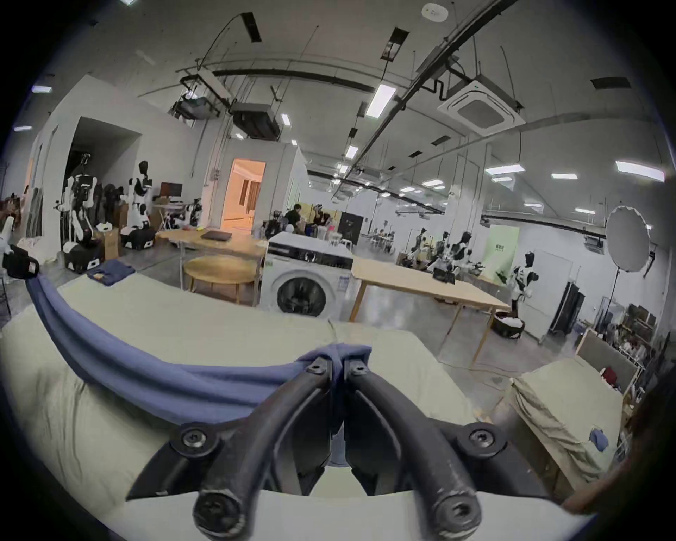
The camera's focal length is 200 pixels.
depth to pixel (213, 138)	4.22 metres
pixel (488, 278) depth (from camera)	3.84 metres
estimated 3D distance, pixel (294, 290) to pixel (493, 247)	4.94 metres
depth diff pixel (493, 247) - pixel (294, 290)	2.59 metres
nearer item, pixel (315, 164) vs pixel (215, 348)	Pixel (215, 348)
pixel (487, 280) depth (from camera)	3.51 metres
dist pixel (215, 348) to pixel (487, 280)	4.65 metres
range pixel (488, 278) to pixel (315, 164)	7.89 metres
